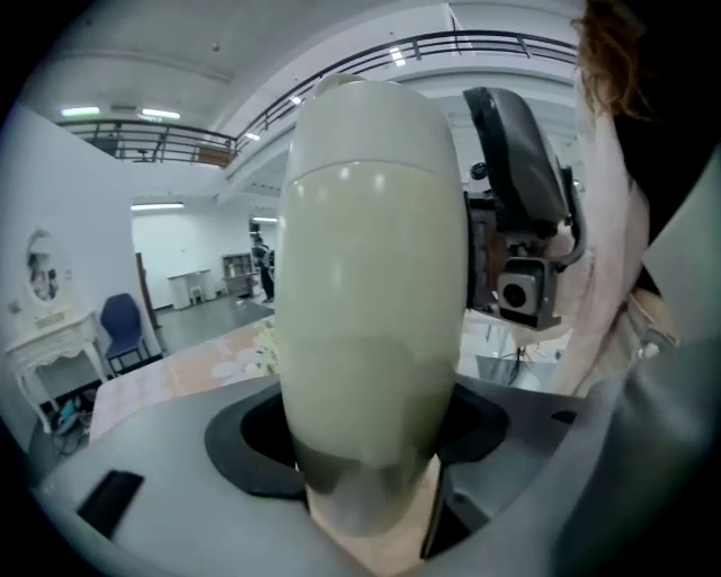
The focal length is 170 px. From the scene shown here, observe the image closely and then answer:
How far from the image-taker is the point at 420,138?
10.8 cm

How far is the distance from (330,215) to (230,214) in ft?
17.682

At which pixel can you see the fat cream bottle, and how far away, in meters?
(371, 282), 0.101 meters

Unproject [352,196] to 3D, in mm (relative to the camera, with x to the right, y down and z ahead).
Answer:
(-6, -57, 98)

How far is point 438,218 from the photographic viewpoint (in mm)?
105

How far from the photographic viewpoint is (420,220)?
10.2cm

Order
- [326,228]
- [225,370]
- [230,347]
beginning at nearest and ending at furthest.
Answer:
[326,228] → [225,370] → [230,347]

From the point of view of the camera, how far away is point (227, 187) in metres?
2.708

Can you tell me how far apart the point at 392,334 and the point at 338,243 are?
0.063 m

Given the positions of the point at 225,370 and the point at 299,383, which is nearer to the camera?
the point at 299,383

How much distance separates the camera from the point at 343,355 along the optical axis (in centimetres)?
10.2

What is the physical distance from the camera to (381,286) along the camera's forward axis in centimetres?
10.1

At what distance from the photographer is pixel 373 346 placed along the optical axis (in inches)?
3.99

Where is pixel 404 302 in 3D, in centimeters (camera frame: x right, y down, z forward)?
(2.7, 0.9, 10.2)

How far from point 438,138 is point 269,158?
9.472 ft

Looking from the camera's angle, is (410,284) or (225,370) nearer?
(410,284)

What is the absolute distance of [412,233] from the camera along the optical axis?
10.1cm

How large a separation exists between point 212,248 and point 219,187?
5.114 ft
